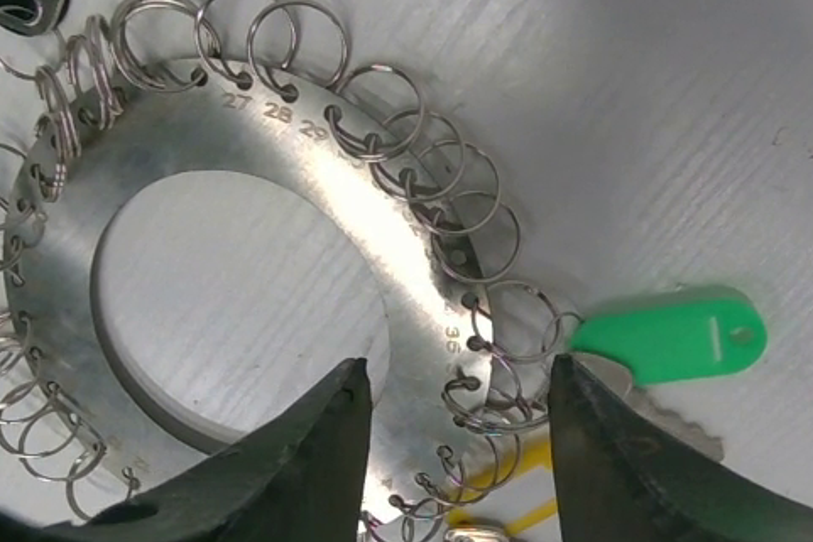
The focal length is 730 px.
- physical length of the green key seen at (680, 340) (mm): 41
